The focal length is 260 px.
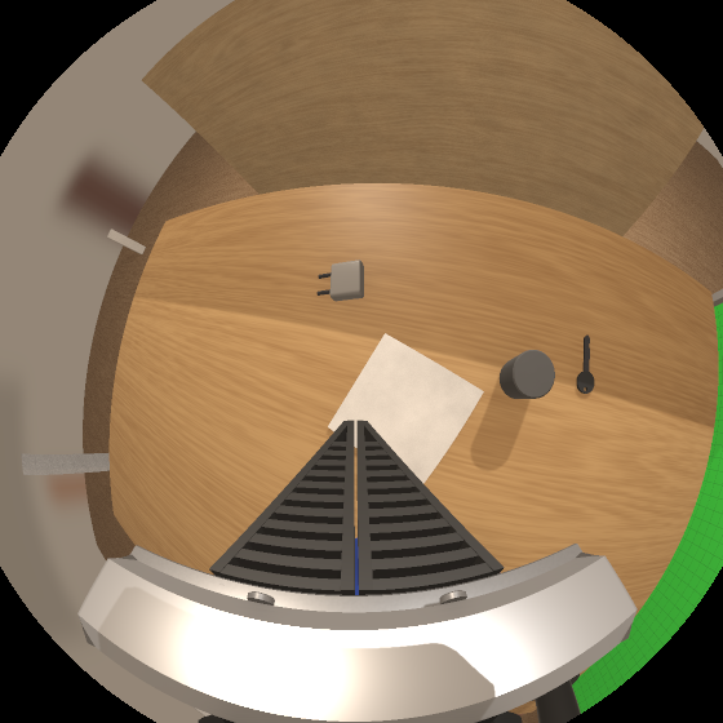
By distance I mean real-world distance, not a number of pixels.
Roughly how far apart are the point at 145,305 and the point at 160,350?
0.145m

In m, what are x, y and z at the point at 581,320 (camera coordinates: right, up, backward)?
(0.207, 0.038, -0.179)

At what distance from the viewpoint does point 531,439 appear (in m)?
0.181

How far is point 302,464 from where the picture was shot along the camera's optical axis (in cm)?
23.7

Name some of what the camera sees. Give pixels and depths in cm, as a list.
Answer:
- tile (409,404): 21.2 cm
- key (585,375): 17.0 cm
- charger (345,280): 23.5 cm
- cylinder (527,376): 15.4 cm

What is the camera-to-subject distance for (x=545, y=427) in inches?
7.04

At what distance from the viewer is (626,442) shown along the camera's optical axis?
0.146m

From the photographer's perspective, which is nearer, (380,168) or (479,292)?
(479,292)

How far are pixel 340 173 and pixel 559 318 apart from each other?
61.9 cm

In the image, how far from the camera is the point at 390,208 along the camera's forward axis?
0.825 feet

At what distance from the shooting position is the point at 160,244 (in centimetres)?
40.6

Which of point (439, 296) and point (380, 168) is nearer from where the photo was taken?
point (439, 296)

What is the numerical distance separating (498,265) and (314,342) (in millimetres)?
196

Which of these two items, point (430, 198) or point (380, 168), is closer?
point (430, 198)

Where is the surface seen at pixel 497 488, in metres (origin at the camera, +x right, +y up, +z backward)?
(0.118, -0.110, -0.183)

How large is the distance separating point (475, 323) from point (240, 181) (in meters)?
2.339

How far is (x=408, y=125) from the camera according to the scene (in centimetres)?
35.1

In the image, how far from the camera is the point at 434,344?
0.218 metres
